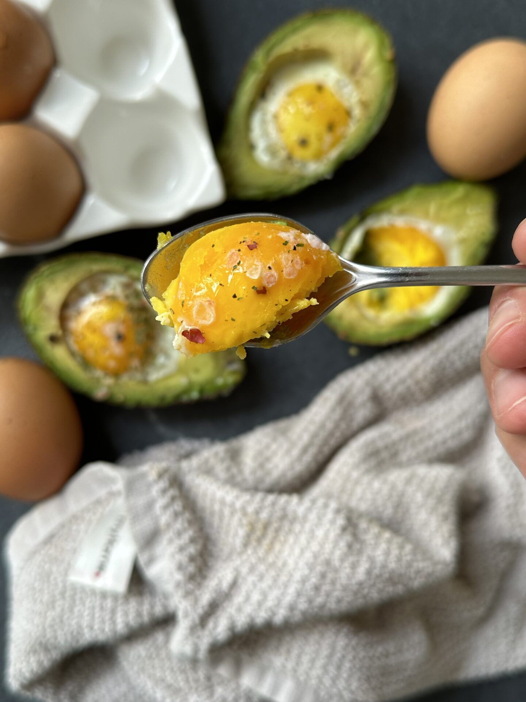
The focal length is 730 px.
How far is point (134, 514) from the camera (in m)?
0.283
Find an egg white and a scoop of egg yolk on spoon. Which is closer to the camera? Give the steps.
Egg white: pixel (123, 292), depth ≈ 29.0 cm
Scoop of egg yolk on spoon: pixel (242, 285), depth ≈ 20.6 cm
Comparison: 20.6 < 29.0
Closer to the camera: scoop of egg yolk on spoon
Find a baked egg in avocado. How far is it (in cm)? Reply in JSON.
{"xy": [113, 335], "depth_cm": 28.6}
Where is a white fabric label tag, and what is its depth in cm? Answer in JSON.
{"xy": [106, 553], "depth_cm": 28.7}
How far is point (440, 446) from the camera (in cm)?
30.3
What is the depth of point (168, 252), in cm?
22.3
